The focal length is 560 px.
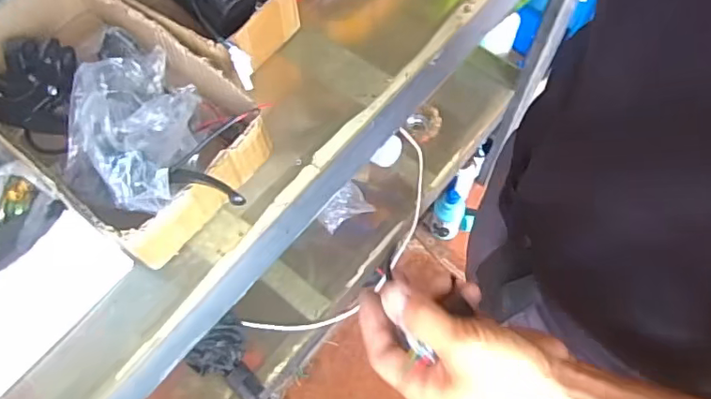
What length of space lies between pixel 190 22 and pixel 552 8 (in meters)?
0.558

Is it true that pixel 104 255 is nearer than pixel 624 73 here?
No

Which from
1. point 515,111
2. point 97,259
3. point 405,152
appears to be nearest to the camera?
point 97,259

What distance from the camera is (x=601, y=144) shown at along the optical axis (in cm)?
29.3

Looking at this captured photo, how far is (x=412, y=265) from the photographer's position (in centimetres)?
129.6

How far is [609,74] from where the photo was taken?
27.6cm

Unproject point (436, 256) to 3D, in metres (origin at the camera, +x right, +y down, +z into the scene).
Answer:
(0.187, 0.130, 1.299)

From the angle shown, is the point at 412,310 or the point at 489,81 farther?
the point at 489,81

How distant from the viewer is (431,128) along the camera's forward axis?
0.978 metres

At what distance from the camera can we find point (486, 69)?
104.8 centimetres

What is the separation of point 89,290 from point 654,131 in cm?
40.7

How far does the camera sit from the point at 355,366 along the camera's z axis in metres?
1.238

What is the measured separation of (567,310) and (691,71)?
0.234m

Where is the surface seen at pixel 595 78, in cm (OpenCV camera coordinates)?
(12.7, -6.4, 29.2)

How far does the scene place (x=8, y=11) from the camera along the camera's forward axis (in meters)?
0.500

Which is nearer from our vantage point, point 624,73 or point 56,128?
point 624,73

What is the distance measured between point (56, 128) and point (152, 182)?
16.9 centimetres

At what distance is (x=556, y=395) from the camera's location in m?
0.308

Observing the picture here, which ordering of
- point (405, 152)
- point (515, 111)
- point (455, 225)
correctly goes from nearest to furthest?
1. point (405, 152)
2. point (515, 111)
3. point (455, 225)

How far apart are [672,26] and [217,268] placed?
371 mm

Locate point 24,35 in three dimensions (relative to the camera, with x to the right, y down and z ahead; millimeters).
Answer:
(-303, -151, 521)

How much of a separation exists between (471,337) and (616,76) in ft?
0.520

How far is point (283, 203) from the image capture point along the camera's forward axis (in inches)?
19.20
